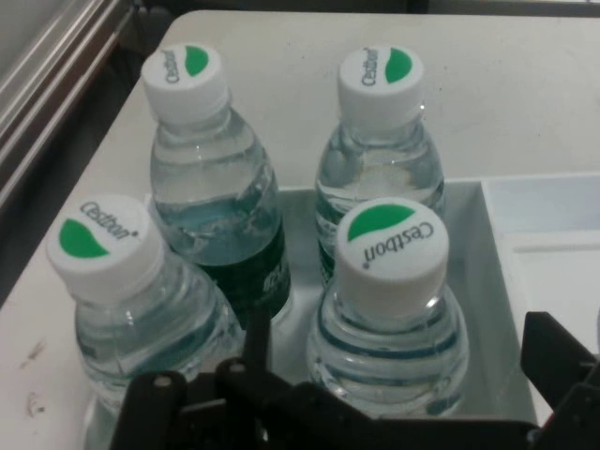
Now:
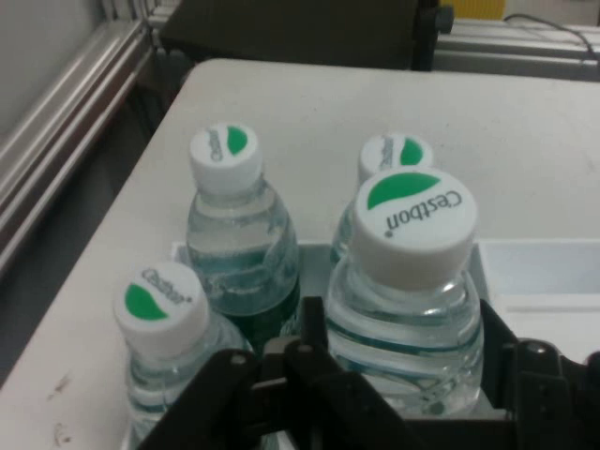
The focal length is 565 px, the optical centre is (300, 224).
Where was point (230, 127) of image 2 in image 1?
[189, 47]
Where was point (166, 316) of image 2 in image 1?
[107, 253]
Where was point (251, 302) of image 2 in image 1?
[227, 251]
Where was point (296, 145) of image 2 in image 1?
[284, 96]
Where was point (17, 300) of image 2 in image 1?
[3, 272]
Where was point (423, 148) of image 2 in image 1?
[412, 60]
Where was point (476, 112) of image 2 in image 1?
[477, 53]
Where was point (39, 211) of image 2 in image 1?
[19, 177]
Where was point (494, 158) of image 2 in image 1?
[496, 101]
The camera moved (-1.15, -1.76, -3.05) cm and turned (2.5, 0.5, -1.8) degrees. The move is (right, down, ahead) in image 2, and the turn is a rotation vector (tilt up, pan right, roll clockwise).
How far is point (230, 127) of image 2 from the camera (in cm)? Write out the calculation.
Same point in image 1: (189, 47)
Lens distortion: small
With the camera's turn undone = (189, 47) rotated by (-2.5, -0.5, 1.8) degrees = (190, 70)
Disparity in y = 70 - 127 = -57 px
Pixels from centre = 70 - 224 = -154 px
Depth = (focal length * move down - pixels from centre * move ahead) / disparity = (565 * (-1.76) - (-154) * (-3.05)) / (-57) = (-994.4 - 469.7) / (-57) = -1464.1 / (-57) = 25.7 cm
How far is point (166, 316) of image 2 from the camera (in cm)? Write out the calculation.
Same point in image 1: (107, 253)
Lens distortion: small
With the camera's turn undone = (107, 253) rotated by (-2.5, -0.5, 1.8) degrees = (100, 272)
Disparity in x = 100 - 166 = -66 px
Pixels from centre = 100 - 300 = -200 px
Depth = (focal length * move right - pixels from centre * move ahead) / disparity = (565 * (-1.15) - (-200) * (-3.05)) / (-66) = (-649.75 - 610) / (-66) = -1259.75 / (-66) = 19.1 cm
